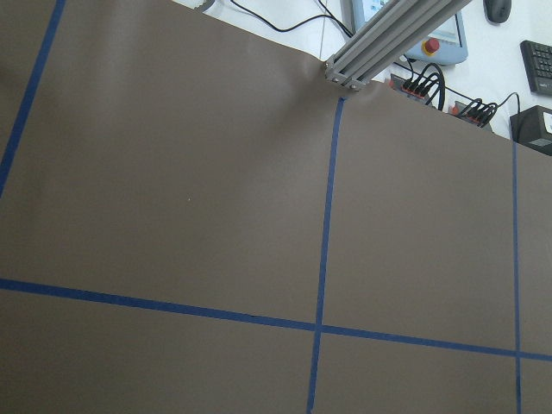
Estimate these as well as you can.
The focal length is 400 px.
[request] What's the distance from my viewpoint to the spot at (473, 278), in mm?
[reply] Around 671 mm.
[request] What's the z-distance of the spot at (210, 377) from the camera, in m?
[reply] Around 0.472 m.
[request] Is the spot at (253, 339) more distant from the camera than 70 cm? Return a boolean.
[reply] False
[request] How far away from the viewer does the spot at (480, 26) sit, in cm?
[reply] Around 100.2 cm.
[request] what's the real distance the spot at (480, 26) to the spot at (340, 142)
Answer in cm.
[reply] Around 67.3 cm.
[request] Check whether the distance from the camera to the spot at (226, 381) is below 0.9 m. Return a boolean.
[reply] True
